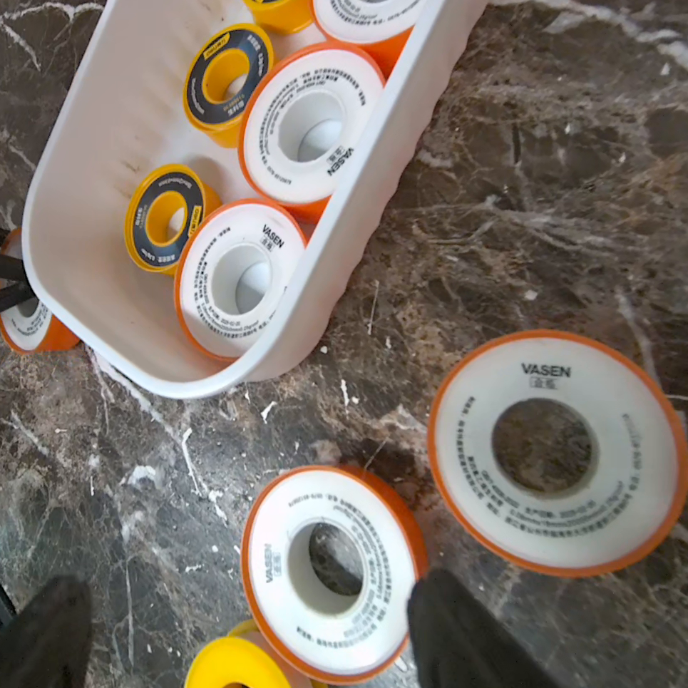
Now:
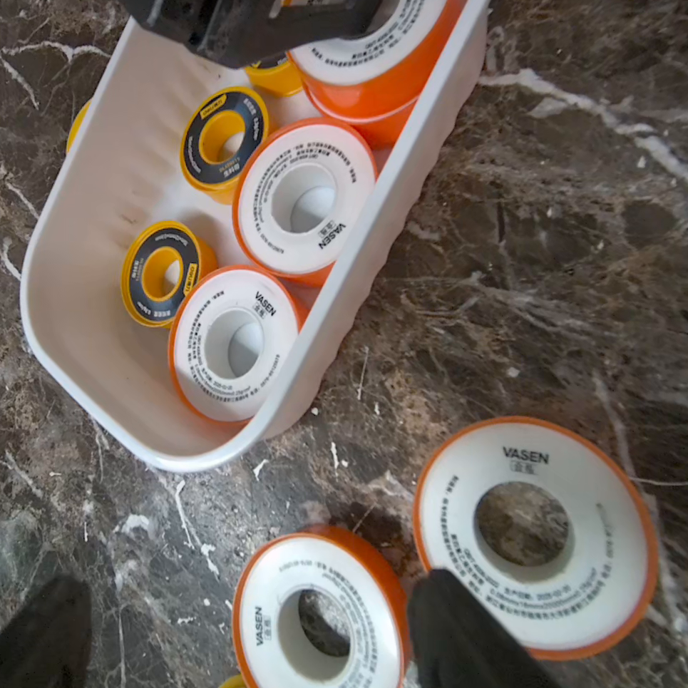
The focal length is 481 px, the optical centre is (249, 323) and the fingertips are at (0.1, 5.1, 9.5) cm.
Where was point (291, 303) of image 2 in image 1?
[299, 232]
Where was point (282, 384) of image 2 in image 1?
[287, 306]
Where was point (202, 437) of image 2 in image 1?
[206, 369]
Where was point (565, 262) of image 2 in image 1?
[585, 178]
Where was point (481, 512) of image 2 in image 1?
[499, 438]
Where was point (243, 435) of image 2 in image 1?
[247, 357]
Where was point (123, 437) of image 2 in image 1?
[127, 367]
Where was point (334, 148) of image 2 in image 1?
[342, 73]
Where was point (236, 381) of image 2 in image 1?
[243, 317]
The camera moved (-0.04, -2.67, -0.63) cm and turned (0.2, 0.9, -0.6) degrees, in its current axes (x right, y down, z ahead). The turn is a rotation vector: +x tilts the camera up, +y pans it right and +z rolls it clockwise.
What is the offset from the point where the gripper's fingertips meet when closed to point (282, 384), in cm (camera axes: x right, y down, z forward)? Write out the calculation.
Same point in image 1: (287, 306)
Lens distortion: small
Corrected for the turn = (287, 306) rotated by (-0.2, -0.9, 0.6) degrees = (280, 308)
Parallax in y = 308 - 384 = -76 px
Pixels from centre = 308 - 323 = -15 px
Depth = (focal length * move down - pixels from centre * move ahead) / parallax = (481 * (-2.67) - (-15) * (-0.63)) / (-76) = (-1284.27 - 9.45) / (-76) = -1293.72 / (-76) = 17.0 cm
Right of the camera ≈ 1.2 cm
Down from the camera ≈ 2.0 cm
From the fingertips = (right, down, depth) - fingertips = (1.2, 2.0, 17.0) - (0.1, 5.1, 9.5) = (1.1, -3.1, 7.5) cm
Between the fingers? no
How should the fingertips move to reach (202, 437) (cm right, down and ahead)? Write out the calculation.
Same point in image 1: (206, 369)
Lens distortion: small, but non-square pixels can throw off triangulation
Depth by eye ≈ 21.0 cm
Right of the camera ≈ -2.1 cm
Down from the camera ≈ 4.7 cm
From the fingertips = (right, down, depth) - fingertips = (-2.1, 4.7, 21.0) - (0.1, 5.1, 9.5) = (-2.2, -0.4, 11.5) cm
Between the fingers? no
